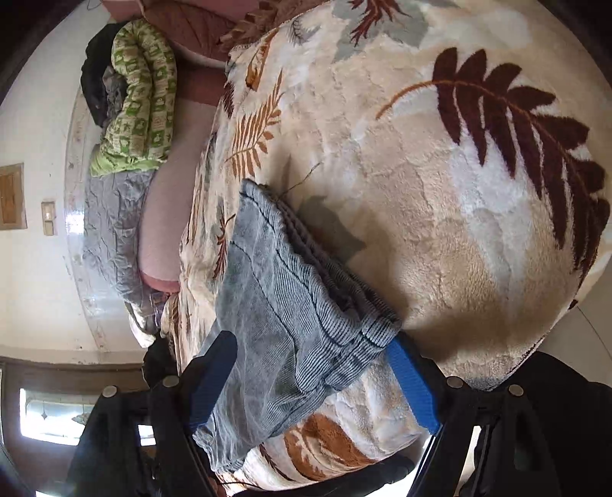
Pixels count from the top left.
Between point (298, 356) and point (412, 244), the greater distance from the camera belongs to point (298, 356).
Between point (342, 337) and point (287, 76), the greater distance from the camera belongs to point (287, 76).
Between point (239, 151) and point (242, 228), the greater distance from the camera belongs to point (239, 151).
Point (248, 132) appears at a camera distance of 27 centimetres.
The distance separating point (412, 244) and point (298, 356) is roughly 9 centimetres.
